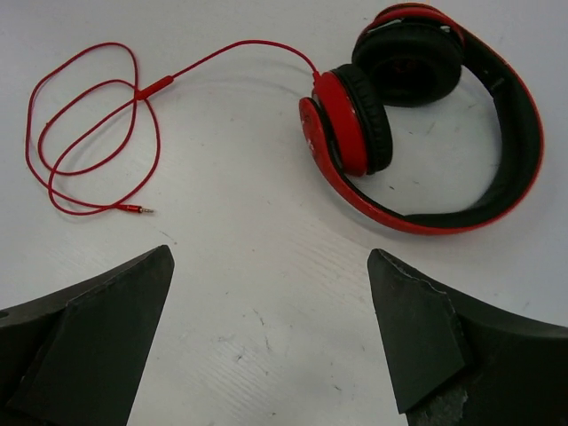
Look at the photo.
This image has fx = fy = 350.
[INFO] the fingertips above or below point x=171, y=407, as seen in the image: above
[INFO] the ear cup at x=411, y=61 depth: 29.4cm
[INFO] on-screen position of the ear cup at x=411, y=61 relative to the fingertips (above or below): above
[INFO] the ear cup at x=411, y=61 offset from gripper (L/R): right 11.3cm
